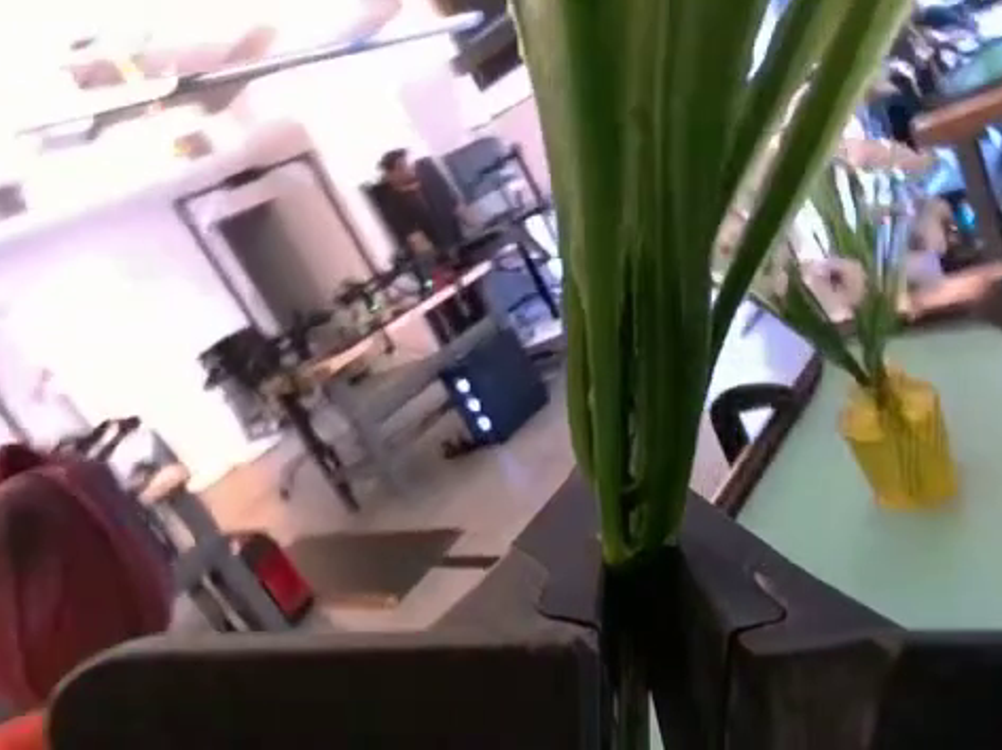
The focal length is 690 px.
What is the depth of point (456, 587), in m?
2.63
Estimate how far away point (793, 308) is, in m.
0.47
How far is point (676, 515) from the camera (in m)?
0.08
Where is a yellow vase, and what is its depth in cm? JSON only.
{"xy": [892, 429], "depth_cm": 49.3}
